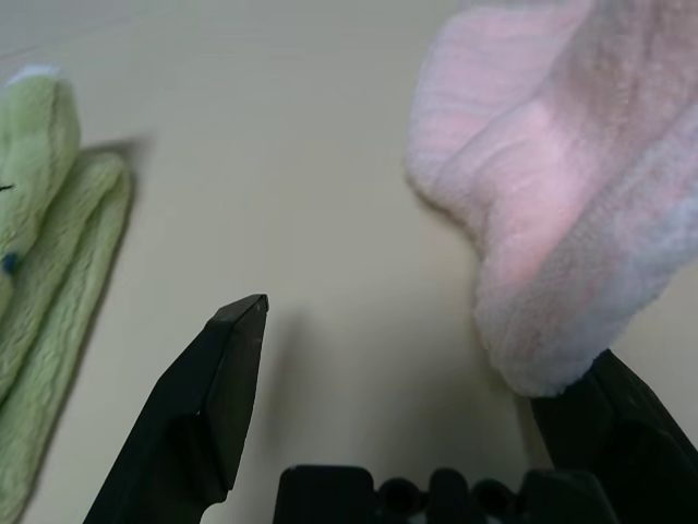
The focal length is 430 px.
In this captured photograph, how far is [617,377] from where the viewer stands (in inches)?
3.19

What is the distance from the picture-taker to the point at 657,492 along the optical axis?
0.07m

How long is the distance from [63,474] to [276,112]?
177 mm

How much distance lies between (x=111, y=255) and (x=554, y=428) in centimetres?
18.5

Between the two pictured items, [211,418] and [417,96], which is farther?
[417,96]

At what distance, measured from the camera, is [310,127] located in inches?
8.18

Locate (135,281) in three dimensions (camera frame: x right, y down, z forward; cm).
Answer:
(-9.0, 0.6, 18.1)

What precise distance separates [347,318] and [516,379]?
0.06 m

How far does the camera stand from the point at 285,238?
6.82 inches

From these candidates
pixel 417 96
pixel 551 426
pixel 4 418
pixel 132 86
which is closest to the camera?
pixel 551 426

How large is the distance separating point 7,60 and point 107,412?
1.100 ft

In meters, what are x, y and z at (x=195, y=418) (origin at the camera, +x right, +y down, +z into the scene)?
(-0.026, 0.026, 0.073)

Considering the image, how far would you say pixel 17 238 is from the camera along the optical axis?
0.500 ft

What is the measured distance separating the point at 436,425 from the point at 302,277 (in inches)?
2.78

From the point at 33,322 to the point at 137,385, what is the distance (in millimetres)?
46

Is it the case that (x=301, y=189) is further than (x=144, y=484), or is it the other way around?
(x=301, y=189)

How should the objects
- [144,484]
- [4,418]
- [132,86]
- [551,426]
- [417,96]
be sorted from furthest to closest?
[132,86] → [417,96] → [4,418] → [551,426] → [144,484]

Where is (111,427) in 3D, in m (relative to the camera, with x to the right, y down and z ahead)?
(-0.082, 0.055, 0.147)

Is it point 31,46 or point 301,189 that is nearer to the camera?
point 301,189

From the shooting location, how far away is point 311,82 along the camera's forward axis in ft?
0.75

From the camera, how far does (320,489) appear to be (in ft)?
0.20

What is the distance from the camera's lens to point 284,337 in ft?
0.49

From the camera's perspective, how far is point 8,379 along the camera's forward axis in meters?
0.15
